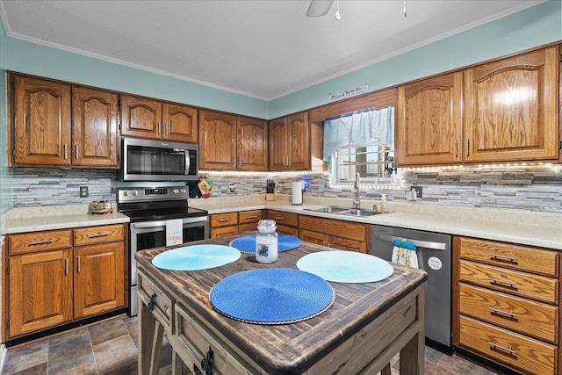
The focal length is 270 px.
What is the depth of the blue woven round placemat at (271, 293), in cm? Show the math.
Edge pixels: (208, 296), (335, 296)
Real size ~ 39.6 cm
Size in pixels = 335 - 208 = 127 px
Depth = focal length * real size / size in pixels = 270 * 39.6 / 127 = 84.2 cm
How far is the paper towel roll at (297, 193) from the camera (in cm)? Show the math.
Edge pixels: (297, 181), (297, 205)
Real size ~ 33.5 cm
Size in pixels = 205 - 181 = 24 px
Depth = focal length * real size / size in pixels = 270 * 33.5 / 24 = 376.9 cm
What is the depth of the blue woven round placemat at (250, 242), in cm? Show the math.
Edge pixels: (229, 244), (301, 244)
Real size ~ 39.1 cm
Size in pixels = 301 - 229 = 72 px
Depth = focal length * real size / size in pixels = 270 * 39.1 / 72 = 146.6 cm
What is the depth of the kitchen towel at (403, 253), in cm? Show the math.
Edge pixels: (405, 238), (405, 266)
Real size ~ 22.2 cm
Size in pixels = 266 - 238 = 28 px
Depth = focal length * real size / size in pixels = 270 * 22.2 / 28 = 214.1 cm
